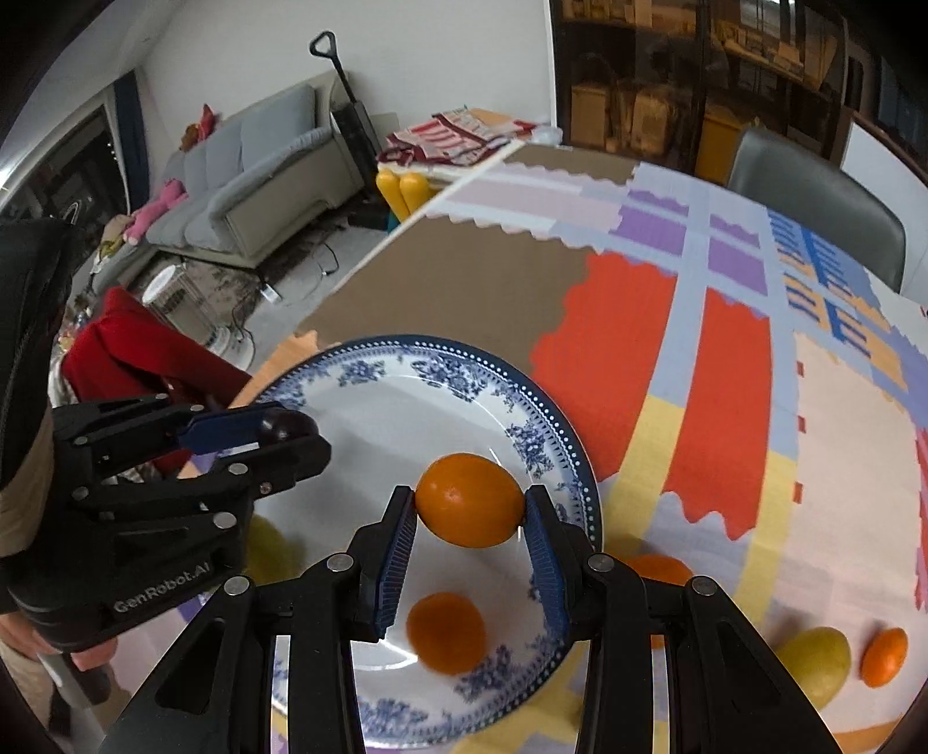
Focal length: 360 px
Operator: A person stands across from the camera looking straight at it. To that person, is the bright orange citrus fruit at x=471, y=503 on the right or left side of the yellow-green fruit at x=268, y=553?
Robot: left
Operator: After rotating the image a quarter turn to the left, would the bright orange citrus fruit at x=471, y=503 sit above or below the yellow-green fruit at x=268, y=553?
Robot: above
